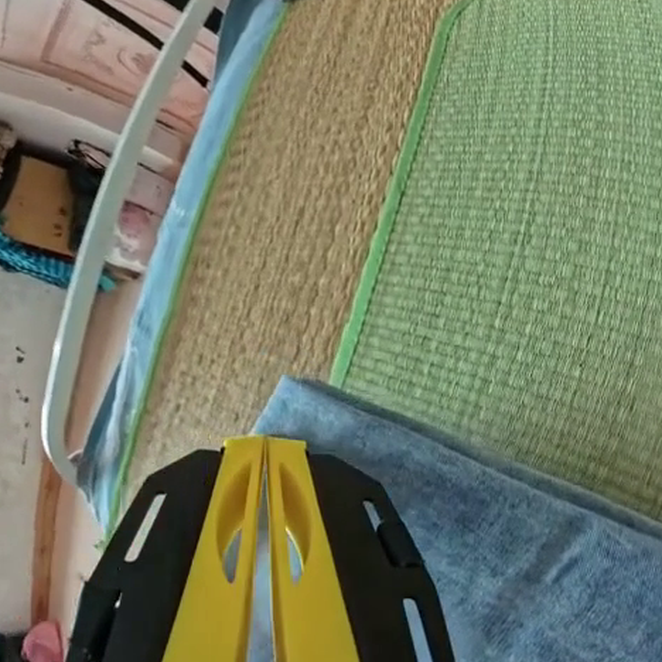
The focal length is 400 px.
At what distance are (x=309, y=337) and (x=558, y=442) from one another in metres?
0.227

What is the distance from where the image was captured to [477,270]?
0.293 m

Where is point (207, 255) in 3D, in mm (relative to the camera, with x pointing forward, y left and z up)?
(525, 161, 106)

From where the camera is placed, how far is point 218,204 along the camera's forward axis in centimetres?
54.4

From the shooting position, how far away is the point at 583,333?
235mm

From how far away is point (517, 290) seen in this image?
270mm

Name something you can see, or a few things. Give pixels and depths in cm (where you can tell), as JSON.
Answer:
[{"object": "bed rail", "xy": [102, 211], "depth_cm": 58.4}, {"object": "green mat", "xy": [652, 228]}]

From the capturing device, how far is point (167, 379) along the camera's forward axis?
1.661 feet

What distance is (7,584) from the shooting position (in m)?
2.340

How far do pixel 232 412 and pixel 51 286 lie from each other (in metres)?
2.900

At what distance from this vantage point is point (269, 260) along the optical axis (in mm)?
442

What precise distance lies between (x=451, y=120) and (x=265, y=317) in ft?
0.866

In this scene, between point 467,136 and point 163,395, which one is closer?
point 467,136

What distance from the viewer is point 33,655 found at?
2092 mm

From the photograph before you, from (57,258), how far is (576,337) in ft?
8.079

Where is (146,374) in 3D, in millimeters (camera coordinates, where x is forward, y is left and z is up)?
(539, 267, -54)

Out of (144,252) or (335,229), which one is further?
(144,252)
